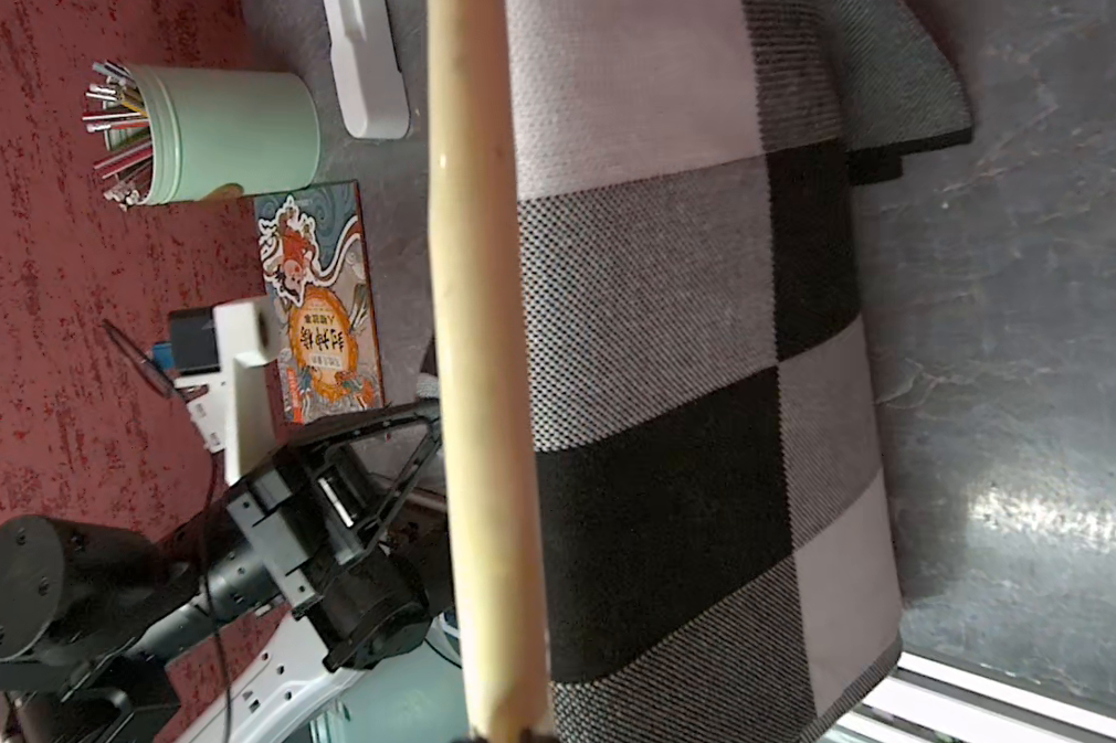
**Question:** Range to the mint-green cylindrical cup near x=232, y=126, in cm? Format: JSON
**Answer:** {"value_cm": 64.2}

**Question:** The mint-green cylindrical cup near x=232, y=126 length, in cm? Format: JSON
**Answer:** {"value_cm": 14.9}

